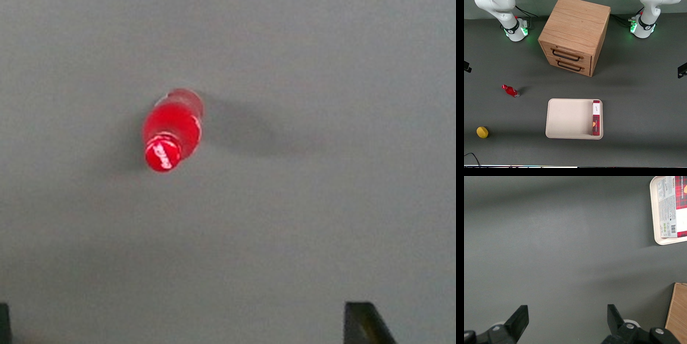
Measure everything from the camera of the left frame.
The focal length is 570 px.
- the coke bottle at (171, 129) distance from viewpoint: 0.48 meters
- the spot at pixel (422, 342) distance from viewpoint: 0.68 meters
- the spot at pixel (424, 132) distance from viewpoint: 0.62 meters
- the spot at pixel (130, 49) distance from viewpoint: 0.58 meters
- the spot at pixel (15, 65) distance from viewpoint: 0.59 meters
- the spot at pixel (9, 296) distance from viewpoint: 0.66 meters
